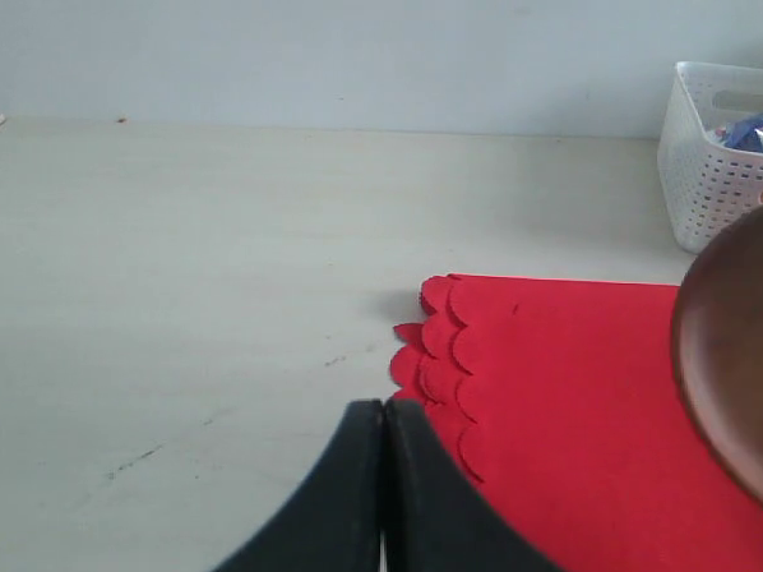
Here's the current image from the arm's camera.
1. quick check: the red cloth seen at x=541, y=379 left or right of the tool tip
Right
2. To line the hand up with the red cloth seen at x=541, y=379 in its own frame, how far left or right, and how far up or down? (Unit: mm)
Right by 89 millimetres / down by 107 millimetres
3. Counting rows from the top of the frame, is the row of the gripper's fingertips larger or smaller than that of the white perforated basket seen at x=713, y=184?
Larger
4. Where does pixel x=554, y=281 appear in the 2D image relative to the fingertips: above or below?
Above
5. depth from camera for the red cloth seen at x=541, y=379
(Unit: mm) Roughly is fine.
~356 millimetres
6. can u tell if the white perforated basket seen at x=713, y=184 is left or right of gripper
Right
